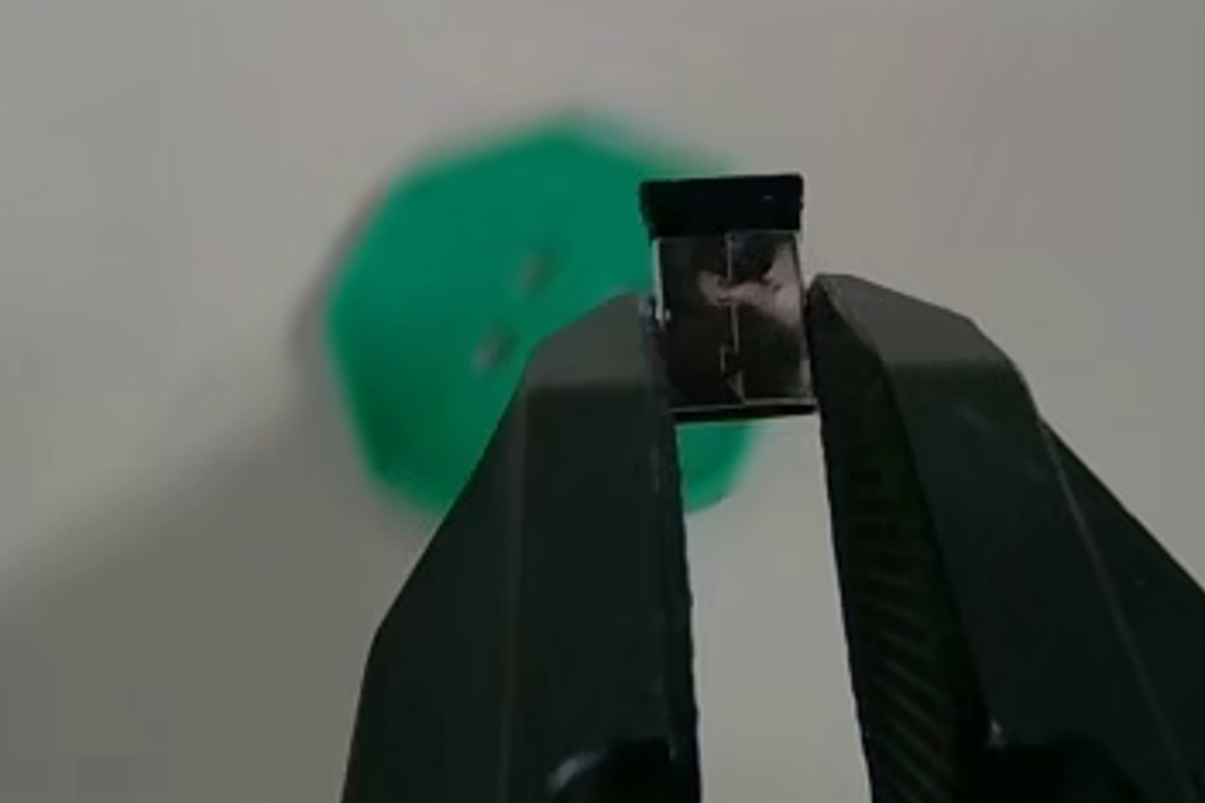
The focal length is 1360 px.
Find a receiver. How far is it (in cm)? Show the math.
Location: (732, 303)
Opposite edges: (720, 179), (735, 419)
Size in the image = sqrt((735 - 720)**2 + (419 - 179)**2) = 240 px
True size ~ 1.9 cm
Depth = focal length * true size / size in the image = 1360 * 1.9 / 240 = 10.8 cm
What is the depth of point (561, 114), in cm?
14.8
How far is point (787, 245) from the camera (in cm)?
10.2
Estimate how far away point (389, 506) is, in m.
0.125
